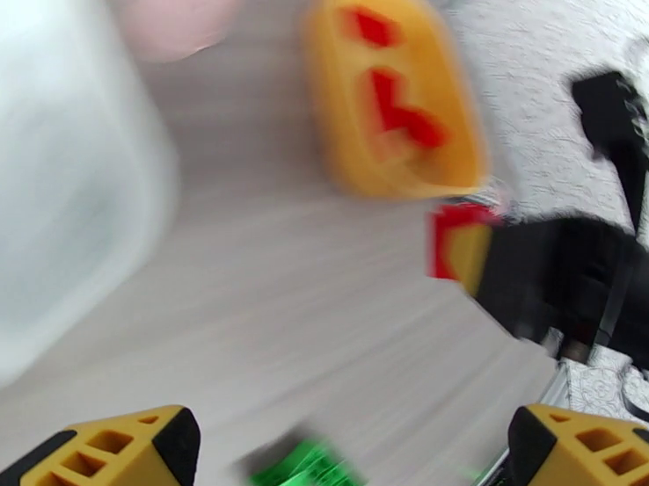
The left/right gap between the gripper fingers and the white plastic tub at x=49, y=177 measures 18.4 centimetres to the left.
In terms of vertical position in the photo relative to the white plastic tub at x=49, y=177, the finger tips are further down.
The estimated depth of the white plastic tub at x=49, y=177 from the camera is 16.9 centimetres.
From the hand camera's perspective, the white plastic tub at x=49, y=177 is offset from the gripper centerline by 5.3 centimetres up.
